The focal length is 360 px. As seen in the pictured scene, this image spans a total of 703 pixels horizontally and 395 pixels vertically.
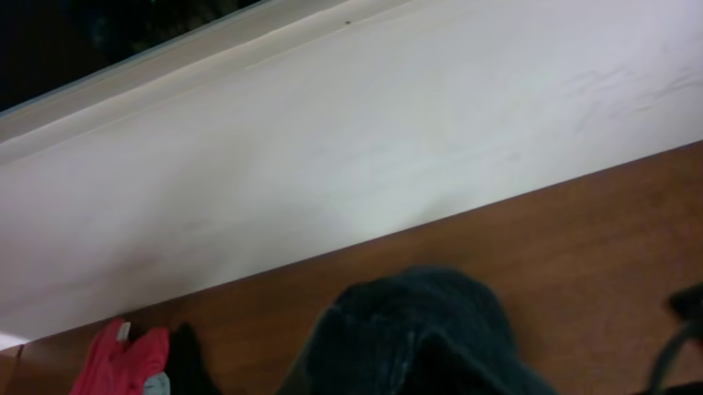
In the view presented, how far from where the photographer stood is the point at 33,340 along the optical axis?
709 mm

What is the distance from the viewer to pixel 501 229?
555 mm

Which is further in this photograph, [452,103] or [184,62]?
[452,103]

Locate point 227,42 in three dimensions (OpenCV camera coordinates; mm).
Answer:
(-114, -142, 330)

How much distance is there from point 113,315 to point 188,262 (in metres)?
0.247

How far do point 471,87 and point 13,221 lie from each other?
0.585 metres

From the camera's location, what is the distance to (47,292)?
588 millimetres

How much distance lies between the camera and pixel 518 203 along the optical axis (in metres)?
0.572

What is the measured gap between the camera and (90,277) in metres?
0.576

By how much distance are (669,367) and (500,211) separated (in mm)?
270

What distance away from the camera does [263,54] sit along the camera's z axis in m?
0.339

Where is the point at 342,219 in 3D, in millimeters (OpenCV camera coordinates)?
(-14, 33, 557)

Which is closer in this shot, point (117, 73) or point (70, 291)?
point (117, 73)

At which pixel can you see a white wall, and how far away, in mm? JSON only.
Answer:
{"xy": [329, 164], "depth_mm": 462}

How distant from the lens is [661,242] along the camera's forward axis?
0.475 meters

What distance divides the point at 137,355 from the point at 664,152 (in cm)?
88.0

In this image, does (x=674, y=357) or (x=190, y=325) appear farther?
(x=190, y=325)

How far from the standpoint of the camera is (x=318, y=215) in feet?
1.779

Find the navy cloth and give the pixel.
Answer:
(418,331)
